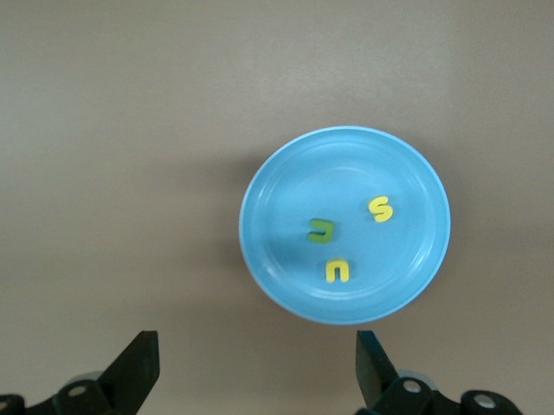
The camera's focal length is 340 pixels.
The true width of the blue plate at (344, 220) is 19.8 cm.
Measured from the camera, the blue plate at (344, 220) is 33.8 cm away.
